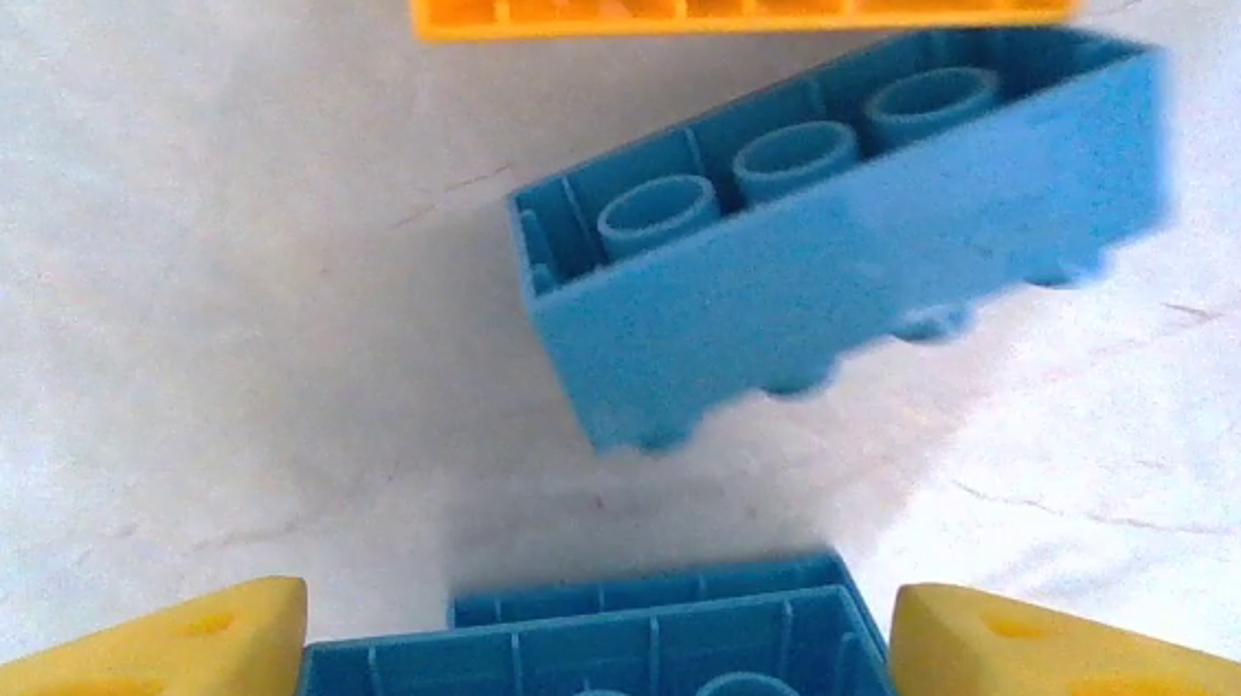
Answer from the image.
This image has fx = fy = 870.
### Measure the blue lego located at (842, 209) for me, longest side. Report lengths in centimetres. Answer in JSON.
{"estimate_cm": 6.2}

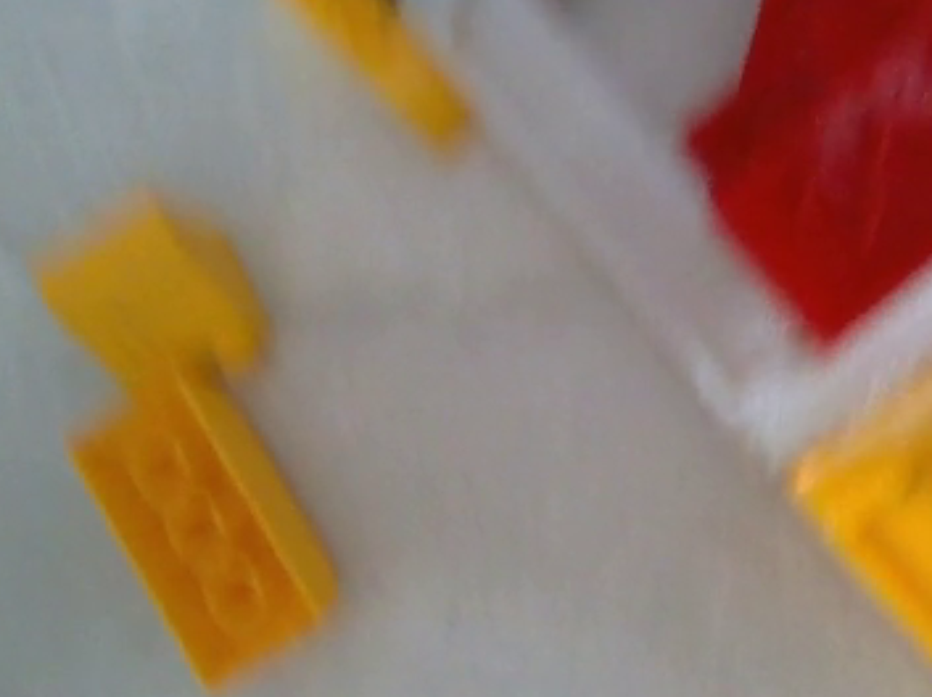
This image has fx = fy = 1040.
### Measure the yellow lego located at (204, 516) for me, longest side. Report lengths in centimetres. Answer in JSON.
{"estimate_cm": 6.2}

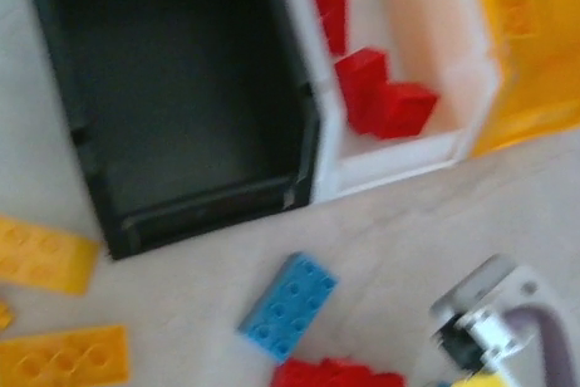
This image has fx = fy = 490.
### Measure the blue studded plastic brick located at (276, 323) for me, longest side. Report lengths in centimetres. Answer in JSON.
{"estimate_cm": 6.0}

